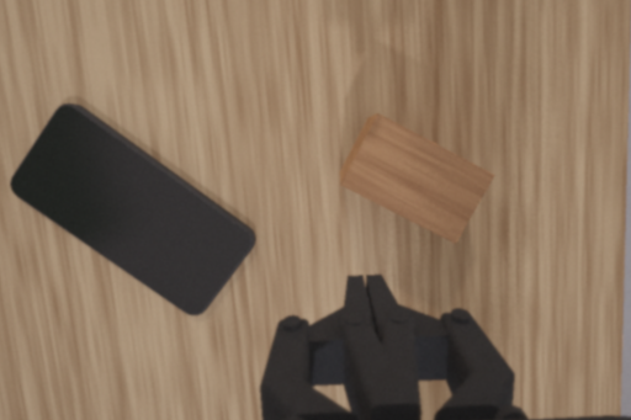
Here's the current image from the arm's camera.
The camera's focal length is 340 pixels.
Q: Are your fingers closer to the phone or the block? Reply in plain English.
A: That's the block.
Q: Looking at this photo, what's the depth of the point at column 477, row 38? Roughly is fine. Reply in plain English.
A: The depth is 0.22 m.
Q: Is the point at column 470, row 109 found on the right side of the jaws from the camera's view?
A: Yes.
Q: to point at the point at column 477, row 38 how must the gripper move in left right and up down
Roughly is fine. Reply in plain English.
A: The offset is 0.09 m to the right and 0.10 m up.
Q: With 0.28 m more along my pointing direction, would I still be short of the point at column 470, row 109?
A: No.
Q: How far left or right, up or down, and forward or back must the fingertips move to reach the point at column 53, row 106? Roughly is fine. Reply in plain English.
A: It's 0.20 m to the left, 0.06 m up and 0.13 m forward.
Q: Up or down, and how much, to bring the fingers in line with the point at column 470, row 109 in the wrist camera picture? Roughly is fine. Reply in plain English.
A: Moving 0.06 m up aligns it.
